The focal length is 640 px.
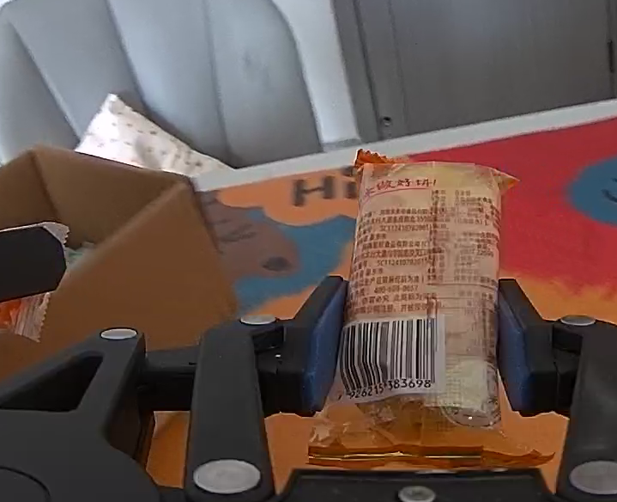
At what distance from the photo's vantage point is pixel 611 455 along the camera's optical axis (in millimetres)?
62

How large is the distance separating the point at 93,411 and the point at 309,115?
0.885m

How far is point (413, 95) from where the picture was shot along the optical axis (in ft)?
6.408

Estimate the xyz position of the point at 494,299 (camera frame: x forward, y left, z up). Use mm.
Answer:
(127, -37, -10)

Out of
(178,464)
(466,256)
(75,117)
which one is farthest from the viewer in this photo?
(75,117)

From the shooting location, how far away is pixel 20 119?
805 mm

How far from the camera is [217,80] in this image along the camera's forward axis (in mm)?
942

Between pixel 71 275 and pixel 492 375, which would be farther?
pixel 71 275

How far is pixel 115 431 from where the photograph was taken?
7.7 centimetres

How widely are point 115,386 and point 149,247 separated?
0.664ft

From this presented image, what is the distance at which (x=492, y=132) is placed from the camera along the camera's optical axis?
1.611 ft

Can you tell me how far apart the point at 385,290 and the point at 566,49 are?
1.967 meters

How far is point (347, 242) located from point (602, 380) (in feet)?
1.096

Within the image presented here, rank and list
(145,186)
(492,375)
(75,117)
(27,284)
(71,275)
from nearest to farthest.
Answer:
(492,375)
(27,284)
(71,275)
(145,186)
(75,117)

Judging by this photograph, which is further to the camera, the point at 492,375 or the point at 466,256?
the point at 466,256

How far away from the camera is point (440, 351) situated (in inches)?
4.78

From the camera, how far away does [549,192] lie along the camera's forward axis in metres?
0.398

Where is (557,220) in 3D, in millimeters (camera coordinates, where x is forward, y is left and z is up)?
(373, -151, 16)

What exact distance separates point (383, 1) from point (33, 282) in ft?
5.933

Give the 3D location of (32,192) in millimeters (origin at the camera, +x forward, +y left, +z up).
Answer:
(386, 179, 31)

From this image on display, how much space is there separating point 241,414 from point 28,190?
0.356 meters

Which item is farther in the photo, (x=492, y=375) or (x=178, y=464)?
(x=178, y=464)

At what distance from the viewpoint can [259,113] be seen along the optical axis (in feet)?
3.084
